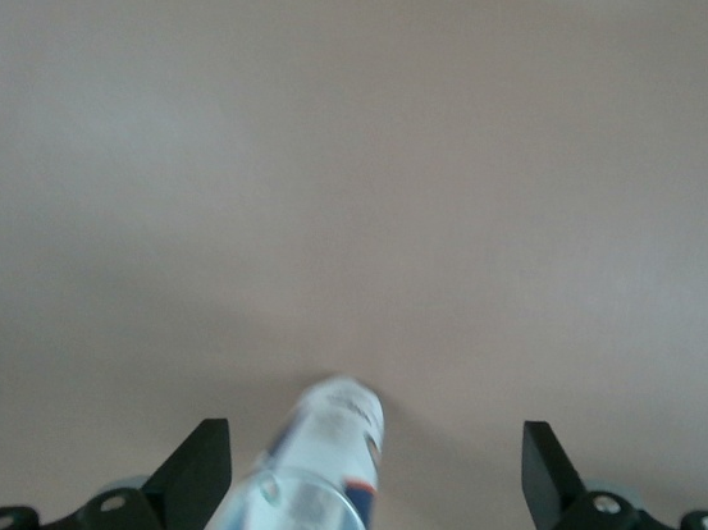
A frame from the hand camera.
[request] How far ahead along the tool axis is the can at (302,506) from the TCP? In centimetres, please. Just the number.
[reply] 6.9
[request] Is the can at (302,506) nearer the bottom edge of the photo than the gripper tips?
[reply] yes
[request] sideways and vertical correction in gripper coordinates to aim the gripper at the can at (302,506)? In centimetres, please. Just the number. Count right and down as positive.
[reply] [-4.0, 6.2]
